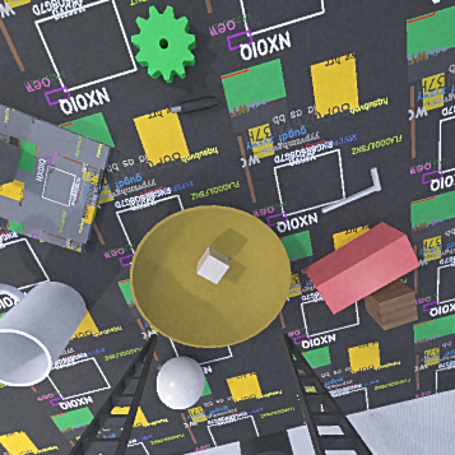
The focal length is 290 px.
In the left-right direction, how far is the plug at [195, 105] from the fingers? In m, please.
I need to move sideways to line up with the plug at [195, 105], and the move is 0.022 m left.
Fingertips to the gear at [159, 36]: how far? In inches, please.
The gap between the jaw tips and the gear at [159, 36] is about 9.9 in.
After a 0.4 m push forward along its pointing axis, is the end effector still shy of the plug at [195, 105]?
no
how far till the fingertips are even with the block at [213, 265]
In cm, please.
Moving straight along its axis, the tool tip reaches the level of the block at [213, 265] after 15.3 cm.
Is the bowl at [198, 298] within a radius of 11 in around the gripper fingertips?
yes
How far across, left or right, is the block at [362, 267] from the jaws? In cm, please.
The left-right offset of the block at [362, 267] with respect to the end effector is 15.7 cm right.
